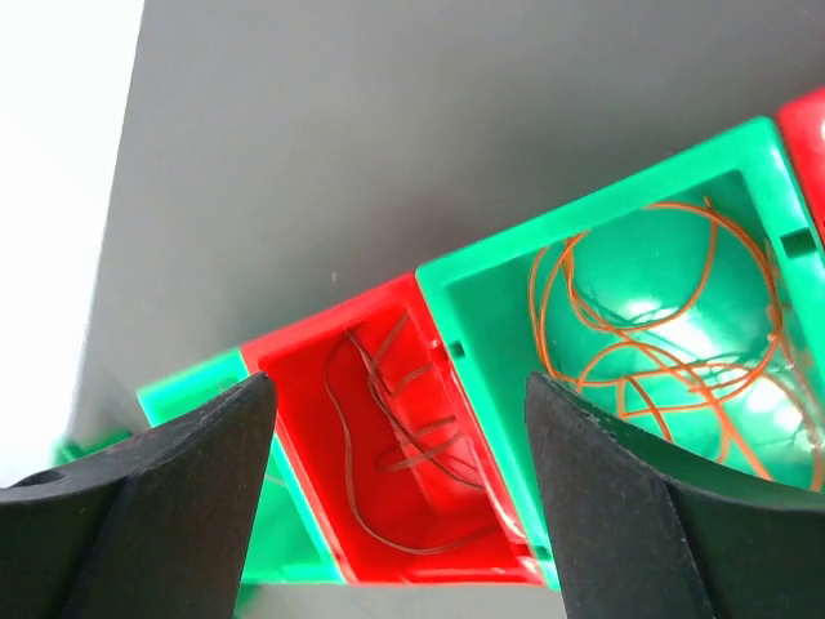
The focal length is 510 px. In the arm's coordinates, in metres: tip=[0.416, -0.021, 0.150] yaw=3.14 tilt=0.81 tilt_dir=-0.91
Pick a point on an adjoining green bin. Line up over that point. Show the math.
Adjoining green bin: pixel (640, 261)
Going straight down, the gripper lands at: (505, 320)
Error right in the picture ≈ 0.043 m
Error up in the picture ≈ 0.023 m
Picture right, in the arm's axes = (cos(yaw), sin(yaw)) = (cos(3.14), sin(3.14)) = (-1.000, 0.002)
Picture up, in the arm's axes = (-sin(yaw), cos(yaw)) = (-0.002, -1.000)
Move = error right × picture right + error up × picture up = 0.043 × (-1.000, 0.002) + 0.023 × (-0.002, -1.000) = (-0.043, -0.023) m
New position = tip + move = (0.416, -0.021) + (-0.043, -0.023) = (0.373, -0.044) m
Length of the move = √((-0.043)² + (-0.023)²) = 0.049 m
Lined up to begin with (within 0.02 m)? 0.049 ≥ 0.02, so no
